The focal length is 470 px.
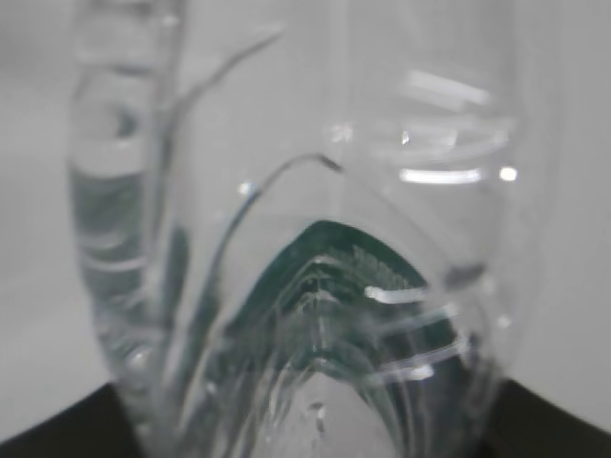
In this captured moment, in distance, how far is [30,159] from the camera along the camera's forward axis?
206mm

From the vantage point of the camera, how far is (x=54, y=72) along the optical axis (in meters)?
0.210

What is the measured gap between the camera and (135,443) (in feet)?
0.201

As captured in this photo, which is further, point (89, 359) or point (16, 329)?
point (89, 359)

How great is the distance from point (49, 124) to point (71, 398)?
153mm

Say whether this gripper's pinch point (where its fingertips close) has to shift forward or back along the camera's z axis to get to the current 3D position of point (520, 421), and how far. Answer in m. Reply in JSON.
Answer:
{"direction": "back", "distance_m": 0.056}

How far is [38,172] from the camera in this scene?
0.692 feet

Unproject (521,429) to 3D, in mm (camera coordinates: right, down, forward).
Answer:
(29, 29, 63)

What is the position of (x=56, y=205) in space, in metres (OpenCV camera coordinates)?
(-0.120, -0.003, 0.226)

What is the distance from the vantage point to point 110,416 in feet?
0.223

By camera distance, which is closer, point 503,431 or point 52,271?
point 503,431

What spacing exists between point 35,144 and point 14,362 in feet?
0.336

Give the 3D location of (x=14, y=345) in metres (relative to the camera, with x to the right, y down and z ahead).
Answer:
(-0.136, 0.062, 0.219)

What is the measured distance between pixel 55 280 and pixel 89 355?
60 millimetres

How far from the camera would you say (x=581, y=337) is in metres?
0.320

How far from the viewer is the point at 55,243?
231 mm

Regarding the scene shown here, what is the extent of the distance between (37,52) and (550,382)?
1.147ft

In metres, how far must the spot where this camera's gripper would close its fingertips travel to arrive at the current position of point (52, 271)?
0.167

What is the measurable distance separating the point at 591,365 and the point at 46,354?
33.8cm

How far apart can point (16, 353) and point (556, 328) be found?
1.048ft

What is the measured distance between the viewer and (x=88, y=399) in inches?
2.90

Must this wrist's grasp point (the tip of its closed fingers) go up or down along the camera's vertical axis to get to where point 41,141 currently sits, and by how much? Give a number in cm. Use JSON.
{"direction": "up", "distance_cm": 5.7}

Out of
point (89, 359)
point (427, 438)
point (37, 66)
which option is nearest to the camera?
point (427, 438)

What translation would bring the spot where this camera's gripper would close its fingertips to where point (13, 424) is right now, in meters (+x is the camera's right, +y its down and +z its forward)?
(-0.140, 0.077, 0.105)

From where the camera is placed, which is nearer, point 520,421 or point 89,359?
point 520,421

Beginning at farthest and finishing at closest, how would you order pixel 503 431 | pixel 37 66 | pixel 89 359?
pixel 89 359 → pixel 37 66 → pixel 503 431

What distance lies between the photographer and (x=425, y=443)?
86mm
